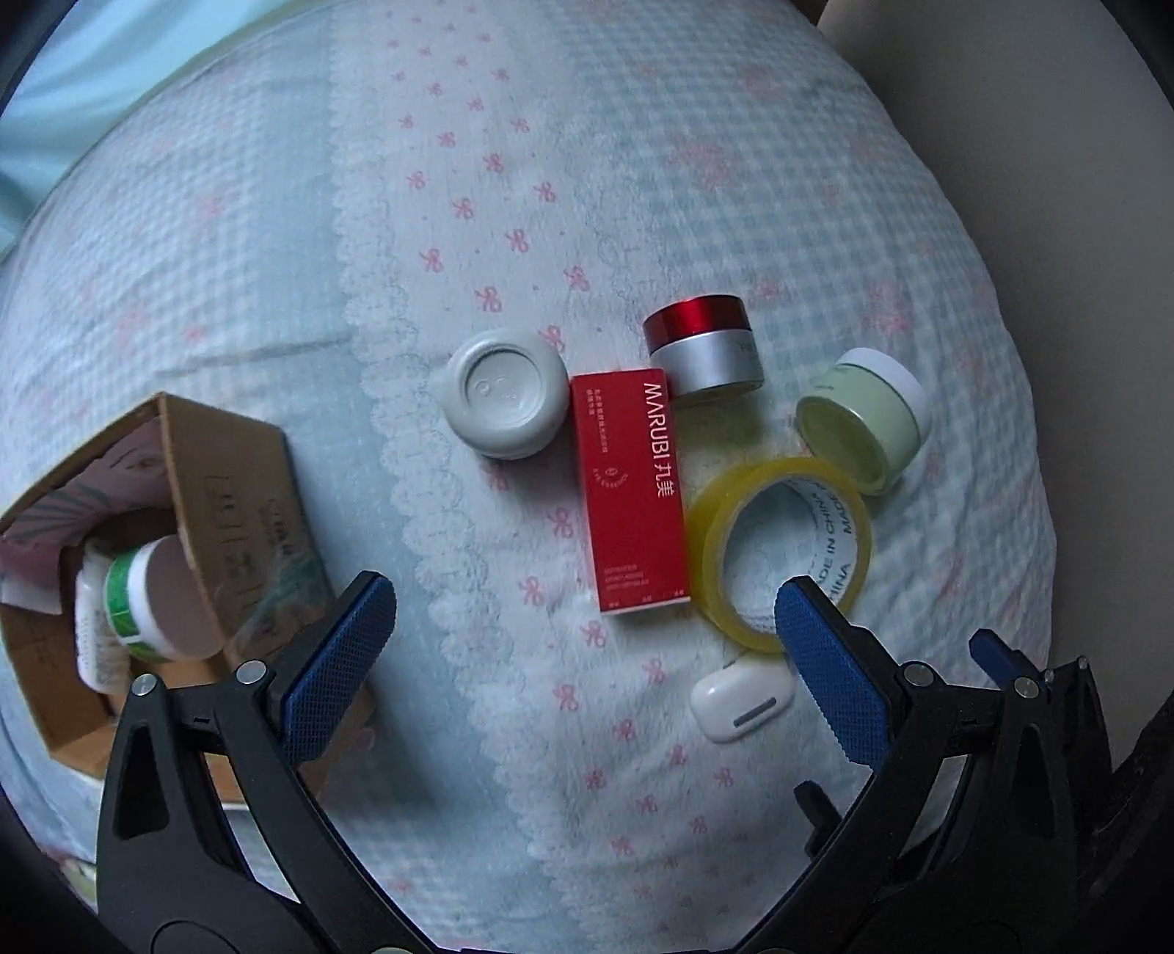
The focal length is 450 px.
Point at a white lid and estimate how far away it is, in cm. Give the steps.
Position in the image: (503, 389)
Endpoints: (504, 329), (504, 459)
Size in the image = 459 - 329 = 130 px
True size ≈ 5.4 cm
Depth = focal length × true size / size in the image = 450 × 5.4 / 130 = 18.7 cm
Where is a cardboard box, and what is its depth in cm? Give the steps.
Position in the image: (625, 442)
Endpoints: (616, 371), (646, 607)
Size in the image = √((646 - 616)² + (607 - 371)²) = 238 px
True size ≈ 10.2 cm
Depth = focal length × true size / size in the image = 450 × 10.2 / 238 = 19.3 cm
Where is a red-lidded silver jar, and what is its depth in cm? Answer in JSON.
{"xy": [698, 339], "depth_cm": 18.8}
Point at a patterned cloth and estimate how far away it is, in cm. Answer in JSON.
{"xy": [381, 183], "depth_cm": 22.2}
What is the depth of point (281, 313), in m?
0.211
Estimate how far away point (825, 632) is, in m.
0.081
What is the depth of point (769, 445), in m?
0.235
